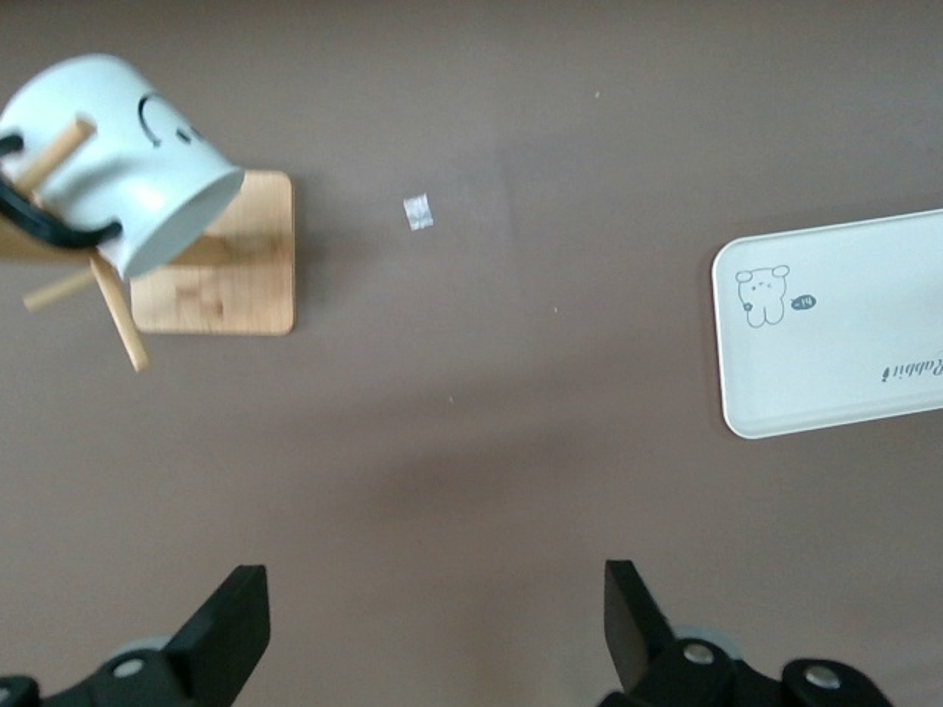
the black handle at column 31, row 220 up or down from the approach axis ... Up
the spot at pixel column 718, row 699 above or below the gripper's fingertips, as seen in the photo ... Below
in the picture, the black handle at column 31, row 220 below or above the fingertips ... Above
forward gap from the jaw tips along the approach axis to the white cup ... 0.15 m
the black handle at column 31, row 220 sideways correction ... Left 0.21 m
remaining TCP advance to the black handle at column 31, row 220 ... 0.12 m
